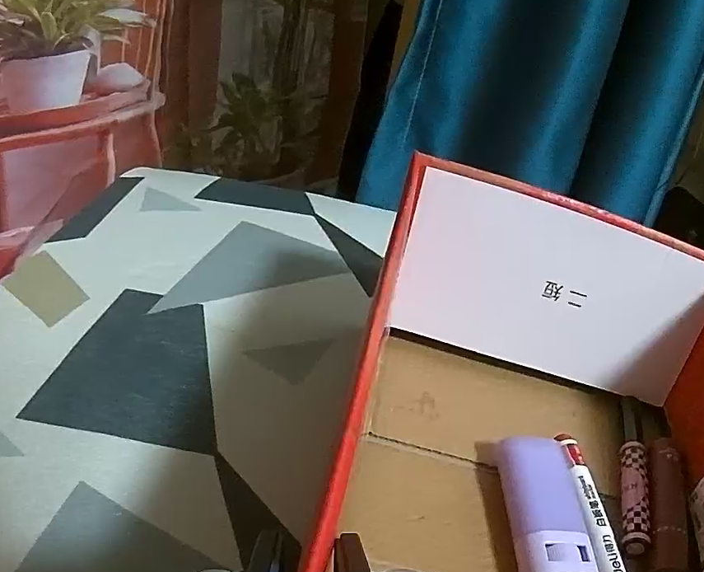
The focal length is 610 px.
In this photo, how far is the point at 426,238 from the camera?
34.9 centimetres

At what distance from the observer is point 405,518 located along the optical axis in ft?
0.870

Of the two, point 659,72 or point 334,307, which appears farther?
point 659,72

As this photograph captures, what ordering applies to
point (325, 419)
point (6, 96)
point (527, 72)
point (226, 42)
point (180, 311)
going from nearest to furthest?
1. point (325, 419)
2. point (180, 311)
3. point (527, 72)
4. point (6, 96)
5. point (226, 42)

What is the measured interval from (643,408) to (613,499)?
0.088 metres

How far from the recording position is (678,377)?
35.7cm

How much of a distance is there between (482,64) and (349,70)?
79.4cm

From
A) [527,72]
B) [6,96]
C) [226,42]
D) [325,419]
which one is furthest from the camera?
[226,42]

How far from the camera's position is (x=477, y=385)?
357mm

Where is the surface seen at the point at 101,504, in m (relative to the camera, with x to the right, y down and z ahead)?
(-0.112, 0.094, 0.248)

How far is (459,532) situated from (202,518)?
4.59 inches

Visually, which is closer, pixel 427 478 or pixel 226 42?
pixel 427 478

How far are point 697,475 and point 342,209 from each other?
0.368 m

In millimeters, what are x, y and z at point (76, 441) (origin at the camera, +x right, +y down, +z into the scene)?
(-135, 73, 276)

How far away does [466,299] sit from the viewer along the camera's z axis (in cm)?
36.2

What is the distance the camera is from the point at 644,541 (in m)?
0.263

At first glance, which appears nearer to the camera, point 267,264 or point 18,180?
point 267,264

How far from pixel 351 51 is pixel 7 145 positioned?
710 millimetres

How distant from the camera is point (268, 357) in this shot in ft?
1.176

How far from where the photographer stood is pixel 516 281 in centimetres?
35.1

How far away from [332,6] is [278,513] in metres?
1.096

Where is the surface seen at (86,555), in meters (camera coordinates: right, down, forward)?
(-0.110, 0.108, 0.223)

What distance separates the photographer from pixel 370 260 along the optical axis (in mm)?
483
